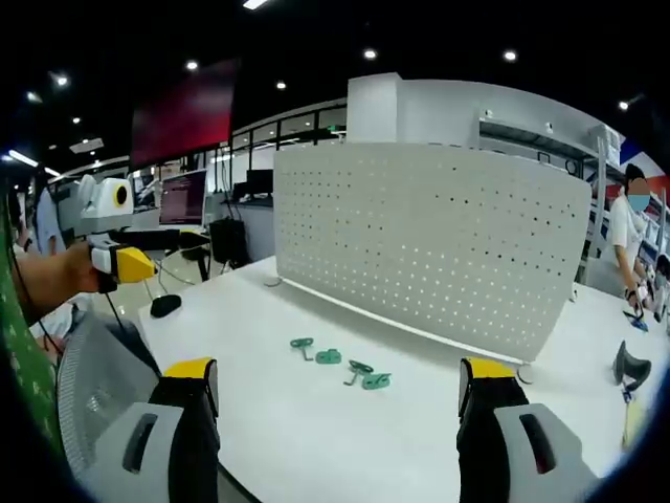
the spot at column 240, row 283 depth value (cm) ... 61.6
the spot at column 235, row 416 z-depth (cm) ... 23.0
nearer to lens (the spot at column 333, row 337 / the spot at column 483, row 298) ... spot at column 483, row 298
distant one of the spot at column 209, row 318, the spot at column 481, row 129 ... spot at column 481, row 129
